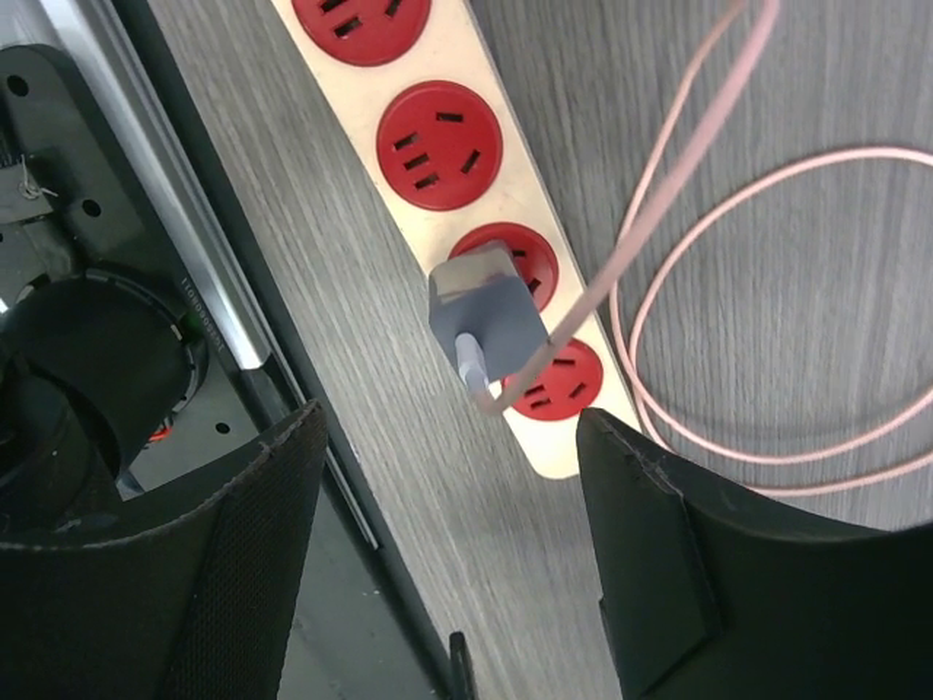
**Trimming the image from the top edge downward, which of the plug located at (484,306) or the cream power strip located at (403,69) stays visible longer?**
the plug

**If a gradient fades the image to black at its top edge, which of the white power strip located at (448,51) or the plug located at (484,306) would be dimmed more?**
the white power strip

